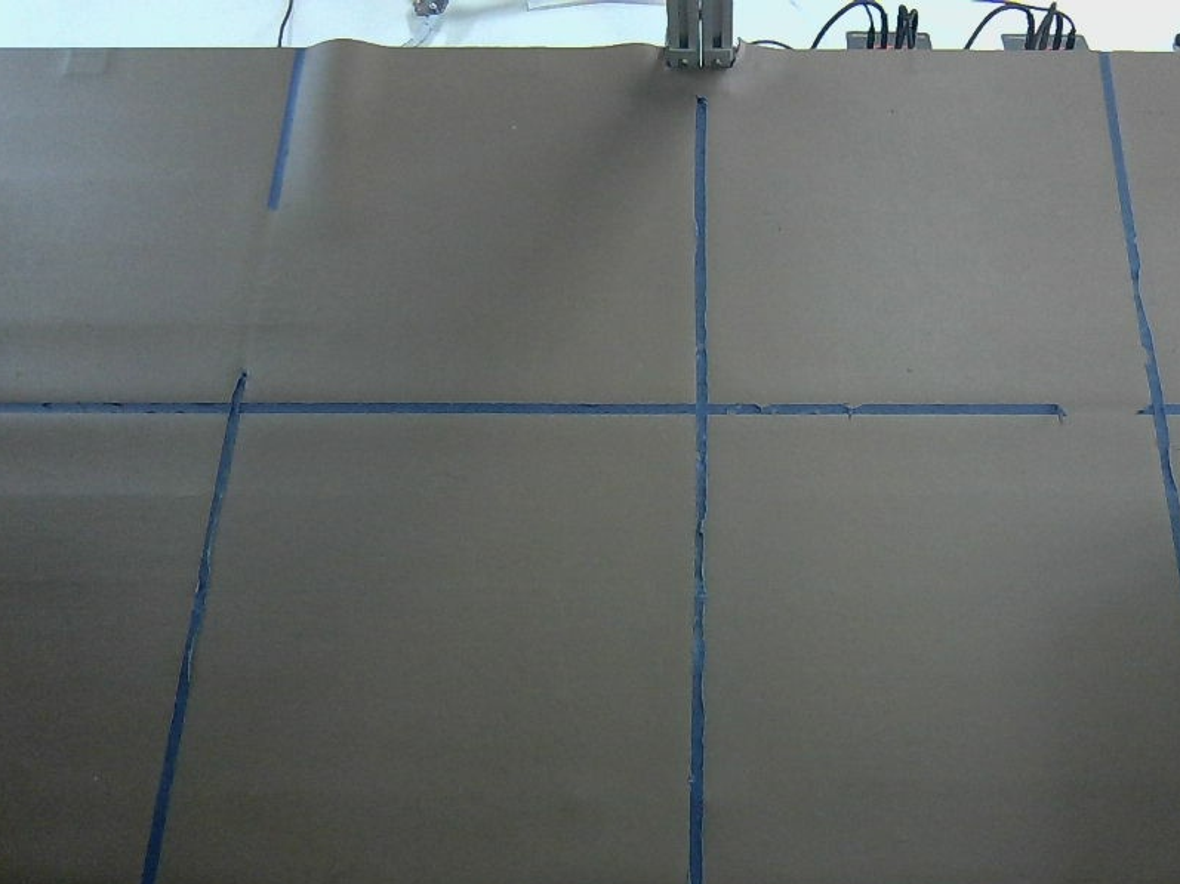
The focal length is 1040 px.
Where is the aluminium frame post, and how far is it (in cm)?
(701, 33), 99.0 cm
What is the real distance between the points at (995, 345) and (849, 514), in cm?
21.6
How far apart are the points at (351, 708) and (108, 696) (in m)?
0.190
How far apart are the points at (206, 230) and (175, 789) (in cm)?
51.4
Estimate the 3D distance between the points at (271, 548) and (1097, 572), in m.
0.680
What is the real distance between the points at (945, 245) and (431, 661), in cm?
59.2
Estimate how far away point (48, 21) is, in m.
1.185
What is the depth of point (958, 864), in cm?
76.7
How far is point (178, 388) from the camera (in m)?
0.899
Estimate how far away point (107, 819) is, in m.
0.770
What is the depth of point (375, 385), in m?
0.903
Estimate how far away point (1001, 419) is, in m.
0.897
